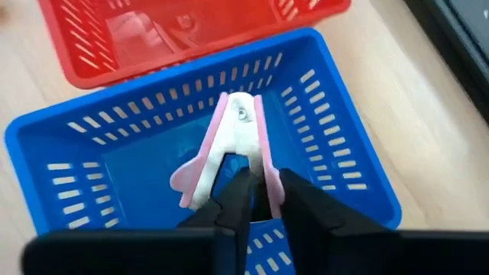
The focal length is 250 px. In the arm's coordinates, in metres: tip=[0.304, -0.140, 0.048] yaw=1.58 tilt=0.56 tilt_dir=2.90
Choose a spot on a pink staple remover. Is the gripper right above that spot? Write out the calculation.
Pink staple remover: pixel (228, 141)
Where the gripper would land: (266, 178)
Offset right in the picture ≈ -0.018 m
Offset up in the picture ≈ 0.016 m
Picture right, in the arm's axes = (cos(yaw), sin(yaw)) = (cos(1.58), sin(1.58)) = (-0.009, 1.000)
Picture up, in the arm's axes = (-sin(yaw), cos(yaw)) = (-1.000, -0.009)
Move = offset right × picture right + offset up × picture up = -0.018 × (-0.009, 1.000) + 0.016 × (-1.000, -0.009) = (-0.016, -0.018) m
New position = tip + move = (0.304, -0.140) + (-0.016, -0.018) = (0.288, -0.158) m
Length of the move = √((-0.016)² + (-0.018)²) = 0.024 m
Lined up (within 0.02 m)? 0.024 ≥ 0.02, so no
